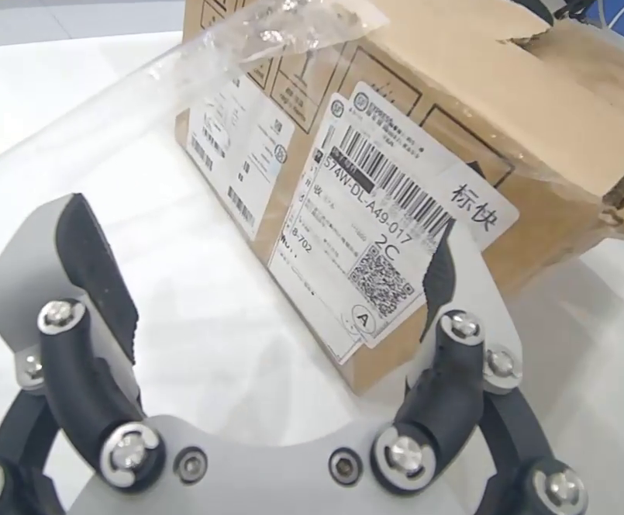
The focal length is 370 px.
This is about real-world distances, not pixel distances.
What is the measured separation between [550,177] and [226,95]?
0.553 feet

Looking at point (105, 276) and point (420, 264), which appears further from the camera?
point (420, 264)

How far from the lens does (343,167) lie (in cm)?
16.3

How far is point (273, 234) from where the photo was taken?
223 mm

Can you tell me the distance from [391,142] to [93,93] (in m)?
0.281

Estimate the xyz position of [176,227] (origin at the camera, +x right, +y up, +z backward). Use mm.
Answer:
(-91, 20, -243)

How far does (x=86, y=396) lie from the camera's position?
0.220 feet

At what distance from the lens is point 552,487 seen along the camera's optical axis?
2.83 inches

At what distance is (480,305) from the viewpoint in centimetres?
10.0

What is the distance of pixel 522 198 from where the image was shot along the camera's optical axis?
4.63 inches

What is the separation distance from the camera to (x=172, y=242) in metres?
0.236

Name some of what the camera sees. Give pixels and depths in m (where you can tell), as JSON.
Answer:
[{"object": "box", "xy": [461, 122], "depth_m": 0.120}, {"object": "clear plastic bag", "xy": [260, 29]}]

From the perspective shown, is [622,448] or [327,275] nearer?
[327,275]

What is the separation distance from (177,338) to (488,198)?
167mm

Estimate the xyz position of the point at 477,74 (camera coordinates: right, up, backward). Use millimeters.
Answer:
(59, 65, -131)

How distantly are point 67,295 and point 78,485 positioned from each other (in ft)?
0.414

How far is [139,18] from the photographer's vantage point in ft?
4.986

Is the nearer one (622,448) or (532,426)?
(532,426)
